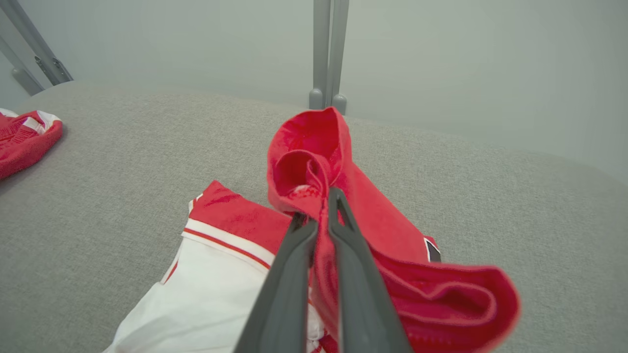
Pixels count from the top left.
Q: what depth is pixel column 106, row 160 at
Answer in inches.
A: 12.1
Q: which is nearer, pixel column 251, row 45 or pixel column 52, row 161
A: pixel column 52, row 161
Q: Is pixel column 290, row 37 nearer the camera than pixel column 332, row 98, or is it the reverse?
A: pixel column 290, row 37
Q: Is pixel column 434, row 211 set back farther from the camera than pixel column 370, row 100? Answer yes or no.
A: No
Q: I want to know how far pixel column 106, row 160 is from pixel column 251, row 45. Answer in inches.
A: 19.1
